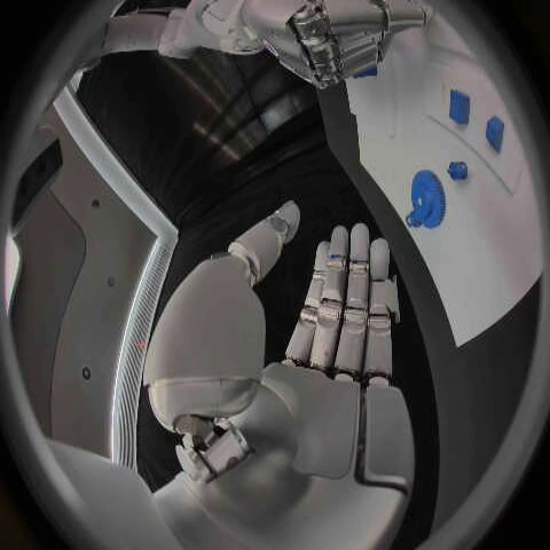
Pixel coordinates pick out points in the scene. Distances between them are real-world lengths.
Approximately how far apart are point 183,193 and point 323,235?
1367 millimetres

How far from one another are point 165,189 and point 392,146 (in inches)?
69.17

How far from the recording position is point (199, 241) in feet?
4.100

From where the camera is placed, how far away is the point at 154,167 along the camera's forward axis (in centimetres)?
104.4

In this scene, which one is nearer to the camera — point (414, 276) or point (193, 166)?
point (414, 276)

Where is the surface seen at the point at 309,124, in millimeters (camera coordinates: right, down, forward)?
(248, -877, 906)

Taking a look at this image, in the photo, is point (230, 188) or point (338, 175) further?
point (230, 188)

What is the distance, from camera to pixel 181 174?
3.757ft

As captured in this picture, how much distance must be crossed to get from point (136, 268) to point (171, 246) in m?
0.428

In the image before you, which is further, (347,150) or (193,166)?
(193,166)

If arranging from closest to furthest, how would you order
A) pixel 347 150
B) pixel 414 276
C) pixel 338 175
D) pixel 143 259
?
1. pixel 414 276
2. pixel 347 150
3. pixel 338 175
4. pixel 143 259

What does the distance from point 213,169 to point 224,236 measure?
52.5 centimetres

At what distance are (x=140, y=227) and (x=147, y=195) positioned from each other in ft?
1.055

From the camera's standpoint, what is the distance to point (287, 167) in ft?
3.539

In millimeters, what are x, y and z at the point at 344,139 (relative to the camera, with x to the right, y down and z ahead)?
(212, -337, 381)

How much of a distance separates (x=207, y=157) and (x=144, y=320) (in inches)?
50.48

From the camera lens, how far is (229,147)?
102.4 cm

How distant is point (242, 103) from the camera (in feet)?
2.588

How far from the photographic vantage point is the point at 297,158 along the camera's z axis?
3.516ft

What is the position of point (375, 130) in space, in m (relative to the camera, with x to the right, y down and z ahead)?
(0.180, -0.210, 0.198)

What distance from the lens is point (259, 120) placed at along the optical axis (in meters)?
0.891

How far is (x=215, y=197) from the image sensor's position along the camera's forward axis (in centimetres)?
133.3

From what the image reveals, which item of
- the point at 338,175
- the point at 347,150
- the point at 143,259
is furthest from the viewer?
the point at 143,259
